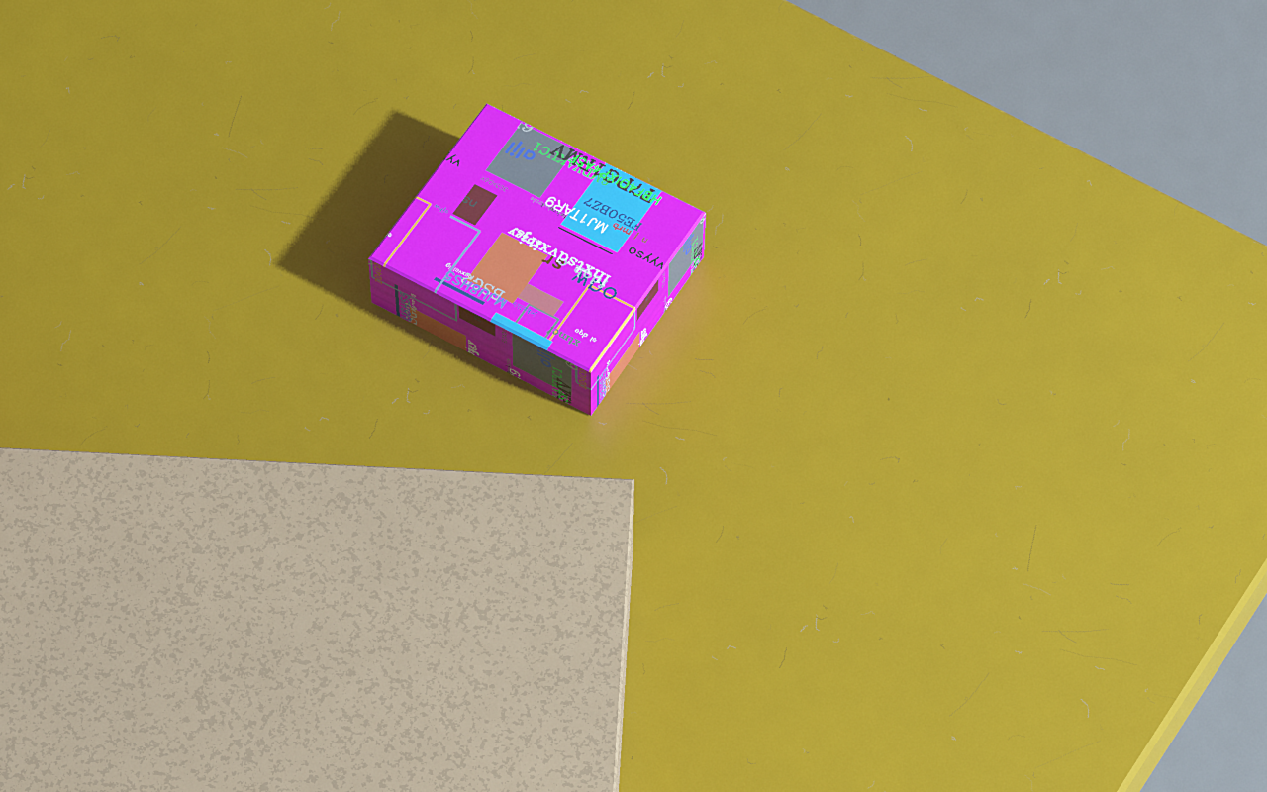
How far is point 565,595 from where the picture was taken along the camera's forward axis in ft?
4.367

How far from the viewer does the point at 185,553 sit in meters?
1.337

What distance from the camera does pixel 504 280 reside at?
1413 millimetres

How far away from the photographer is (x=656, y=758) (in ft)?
4.437

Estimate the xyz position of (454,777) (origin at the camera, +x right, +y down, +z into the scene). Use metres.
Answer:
(-0.054, 0.116, 1.297)

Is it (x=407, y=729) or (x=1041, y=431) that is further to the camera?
(x=1041, y=431)

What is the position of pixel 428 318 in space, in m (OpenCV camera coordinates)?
(-0.069, -0.026, 1.428)

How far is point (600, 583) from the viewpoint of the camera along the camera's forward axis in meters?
1.333

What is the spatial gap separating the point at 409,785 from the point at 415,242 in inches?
8.29

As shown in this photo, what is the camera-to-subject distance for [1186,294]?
1.447 m

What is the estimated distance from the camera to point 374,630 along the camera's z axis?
1.324 m

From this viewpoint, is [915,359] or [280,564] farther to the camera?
[915,359]

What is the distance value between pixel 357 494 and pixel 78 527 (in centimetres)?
8.8

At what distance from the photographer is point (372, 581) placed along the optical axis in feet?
4.373

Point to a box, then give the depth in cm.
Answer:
(537, 258), 141.8 cm

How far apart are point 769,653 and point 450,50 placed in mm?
262

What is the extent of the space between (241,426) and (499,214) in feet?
0.365

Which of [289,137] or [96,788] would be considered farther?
[289,137]
